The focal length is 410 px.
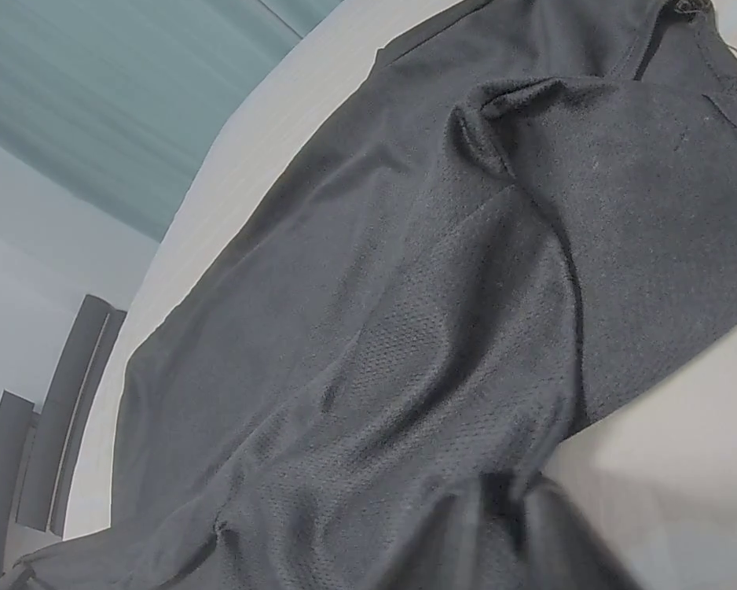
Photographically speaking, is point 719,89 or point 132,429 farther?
point 132,429

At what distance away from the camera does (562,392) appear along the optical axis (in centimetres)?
9.3

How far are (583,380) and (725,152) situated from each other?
0.079 meters

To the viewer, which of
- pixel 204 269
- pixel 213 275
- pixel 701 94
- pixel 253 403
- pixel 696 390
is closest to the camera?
pixel 696 390

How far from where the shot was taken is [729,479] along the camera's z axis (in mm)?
59

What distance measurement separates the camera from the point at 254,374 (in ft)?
0.798

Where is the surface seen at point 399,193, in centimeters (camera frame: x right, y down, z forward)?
(1.4, -5.0, 19.9)

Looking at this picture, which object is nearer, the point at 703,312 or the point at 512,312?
the point at 703,312

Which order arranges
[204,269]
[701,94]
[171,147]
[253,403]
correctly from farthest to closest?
[171,147] > [204,269] > [253,403] > [701,94]

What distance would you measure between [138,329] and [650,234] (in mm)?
795

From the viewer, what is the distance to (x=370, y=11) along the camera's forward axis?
589 millimetres

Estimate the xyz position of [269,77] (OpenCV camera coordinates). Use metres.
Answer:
(-0.320, -0.624, 1.136)

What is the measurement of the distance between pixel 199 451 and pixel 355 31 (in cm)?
58.6

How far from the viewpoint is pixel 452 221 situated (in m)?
0.112

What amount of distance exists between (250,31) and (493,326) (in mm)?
1706

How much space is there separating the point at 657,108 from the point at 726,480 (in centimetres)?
11.4

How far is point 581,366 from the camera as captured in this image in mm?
95

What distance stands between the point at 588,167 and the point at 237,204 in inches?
18.21

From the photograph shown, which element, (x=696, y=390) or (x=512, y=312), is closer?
(x=696, y=390)

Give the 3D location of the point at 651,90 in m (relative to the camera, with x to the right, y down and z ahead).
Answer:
(0.093, -0.071, 0.106)

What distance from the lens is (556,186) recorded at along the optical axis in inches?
4.72

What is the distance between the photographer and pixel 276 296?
263 mm

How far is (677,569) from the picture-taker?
0.193 feet
